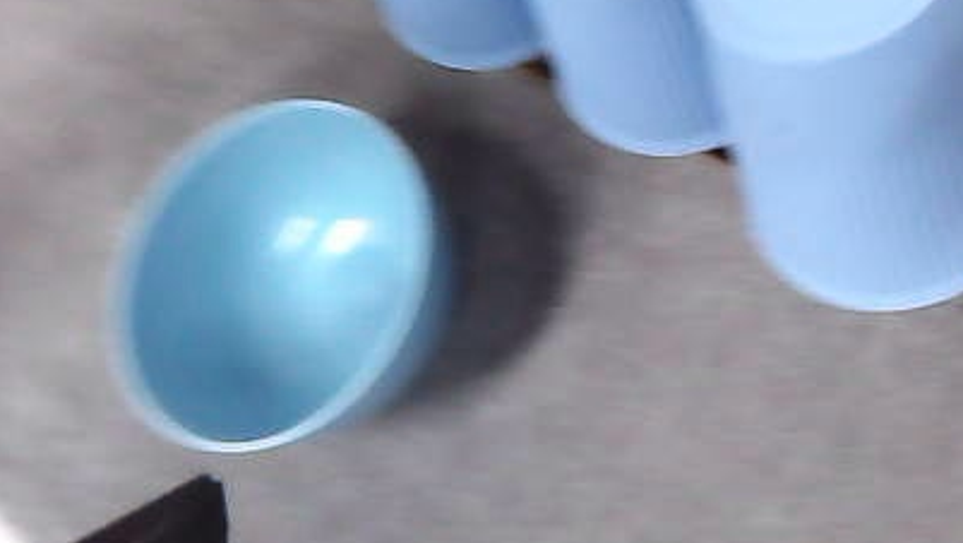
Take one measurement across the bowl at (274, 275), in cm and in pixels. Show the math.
True size: about 12.0 cm
Edge pixels: (113, 328), (441, 219)
Size in the image = sqrt((441 - 113)^2 + (328 - 219)^2) = 346 px
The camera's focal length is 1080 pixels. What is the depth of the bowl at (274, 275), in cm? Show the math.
Depth = focal length * true size / size in the image = 1080 * 12.0 / 346 = 37.5 cm
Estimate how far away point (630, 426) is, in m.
0.358
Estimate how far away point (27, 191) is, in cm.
48.9
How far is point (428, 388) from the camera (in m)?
0.388
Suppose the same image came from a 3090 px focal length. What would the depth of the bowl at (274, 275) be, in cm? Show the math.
Depth = focal length * true size / size in the image = 3090 * 12.0 / 346 = 107.2 cm
